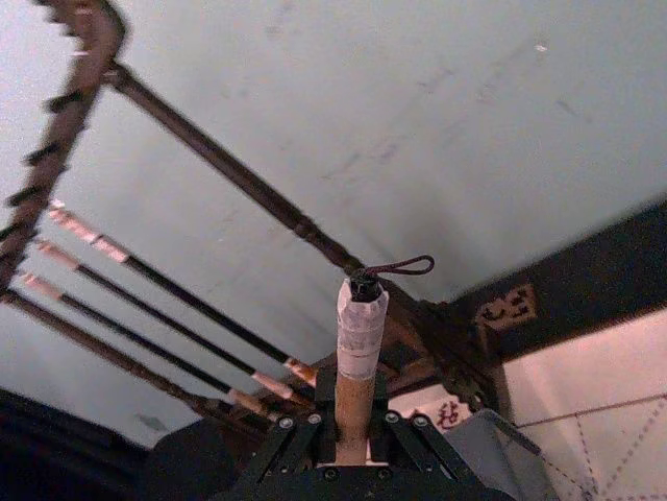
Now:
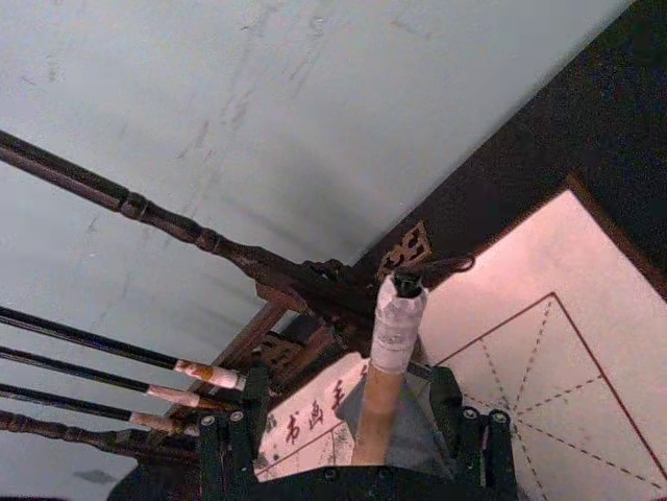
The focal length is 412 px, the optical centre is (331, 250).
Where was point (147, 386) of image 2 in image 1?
[253, 370]
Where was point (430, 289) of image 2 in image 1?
[528, 351]
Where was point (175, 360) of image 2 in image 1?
[285, 356]
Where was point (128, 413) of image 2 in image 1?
[227, 387]
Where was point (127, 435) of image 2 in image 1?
[216, 405]
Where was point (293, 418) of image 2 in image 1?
hidden
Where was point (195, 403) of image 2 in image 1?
[287, 395]
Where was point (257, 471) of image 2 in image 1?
hidden
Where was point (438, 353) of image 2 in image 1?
[527, 415]
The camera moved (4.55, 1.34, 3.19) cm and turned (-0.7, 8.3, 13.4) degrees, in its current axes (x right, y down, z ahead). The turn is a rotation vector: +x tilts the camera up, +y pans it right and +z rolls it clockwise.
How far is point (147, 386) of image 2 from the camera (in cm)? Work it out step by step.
Match in image 1: (253, 370)
Lens distortion: small
With the camera's turn undone = (253, 370) rotated by (0.7, -8.3, -13.4) degrees = (221, 391)
Disparity in x = 221 − 147 = 74 px
Pixels from centre = 221 − 331 = -110 px
Depth = (focal length × move right − pixels from centre × move ahead) / disparity = (412 × 4.55 − (-110) × 3.19) / 74 = (1874.6 − (-350.9)) / 74 = 2225.5 / 74 = 30.1 cm
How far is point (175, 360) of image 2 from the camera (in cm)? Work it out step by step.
Match in image 1: (285, 356)
Lens distortion: small
With the camera's turn undone = (285, 356) rotated by (0.7, -8.3, -13.4) degrees = (250, 368)
Disparity in x = 250 − 175 = 75 px
Pixels from centre = 250 − 331 = -81 px
Depth = (focal length × move right − pixels from centre × move ahead) / disparity = (412 × 4.55 − (-81) × 3.19) / 75 = (1874.6 − (-258.39)) / 75 = 2132.99 / 75 = 28.4 cm
